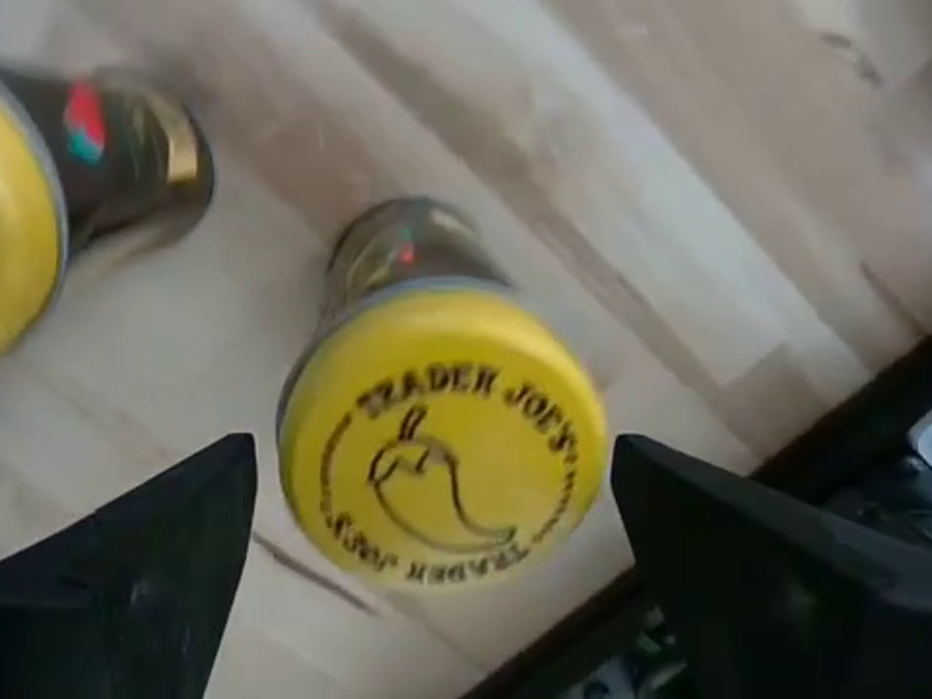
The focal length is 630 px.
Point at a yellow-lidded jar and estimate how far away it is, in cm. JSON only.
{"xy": [441, 437], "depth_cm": 9.0}
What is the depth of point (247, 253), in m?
0.192
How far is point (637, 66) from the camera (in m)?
0.172
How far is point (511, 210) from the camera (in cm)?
18.7
